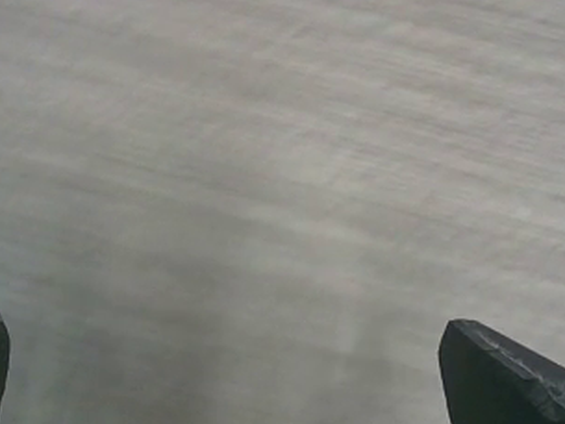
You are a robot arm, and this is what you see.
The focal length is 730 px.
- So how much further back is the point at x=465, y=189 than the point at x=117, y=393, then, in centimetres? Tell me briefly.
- Something like 2.8 cm.
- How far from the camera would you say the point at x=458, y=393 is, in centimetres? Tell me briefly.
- Maybe 14.2 cm.
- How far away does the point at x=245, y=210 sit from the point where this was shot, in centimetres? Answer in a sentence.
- It's roughly 20.4 cm from the lens.
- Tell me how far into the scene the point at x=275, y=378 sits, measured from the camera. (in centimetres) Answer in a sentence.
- That's 18.9 cm.
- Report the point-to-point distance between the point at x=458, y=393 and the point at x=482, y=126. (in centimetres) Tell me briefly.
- Somewhere around 10.2 cm.
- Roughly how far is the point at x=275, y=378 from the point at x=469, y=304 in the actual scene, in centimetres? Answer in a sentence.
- My estimate is 5.8 cm.
